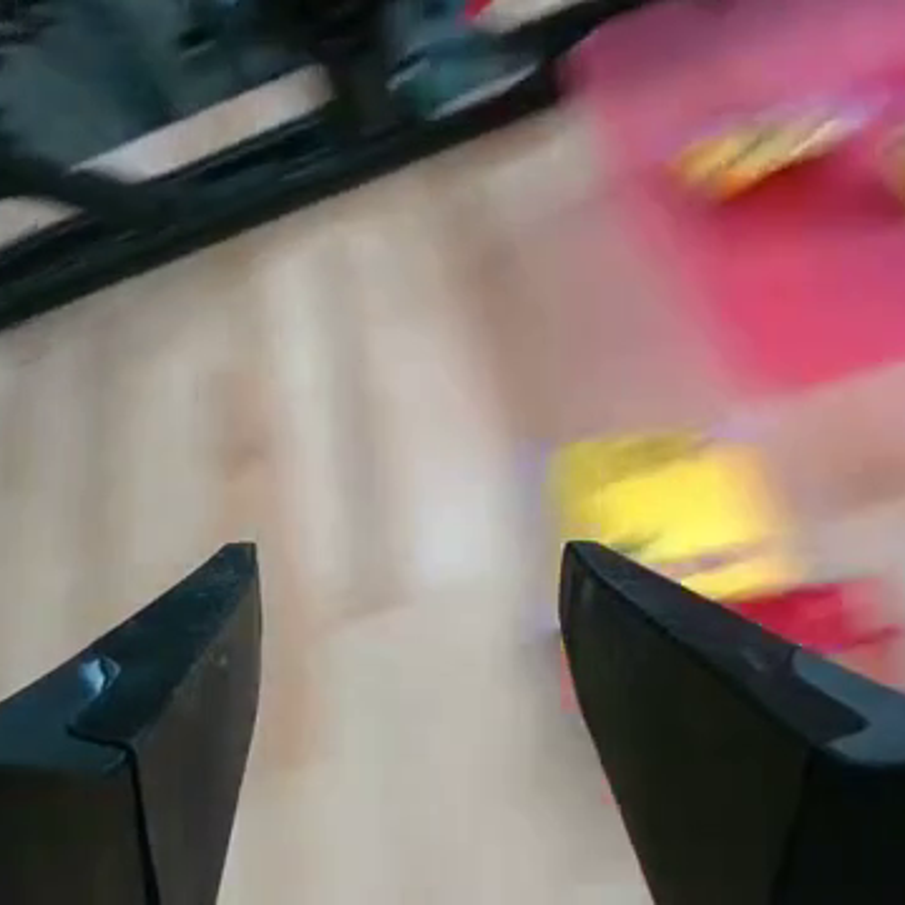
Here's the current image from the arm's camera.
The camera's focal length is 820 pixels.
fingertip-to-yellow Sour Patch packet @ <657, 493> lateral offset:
9cm right
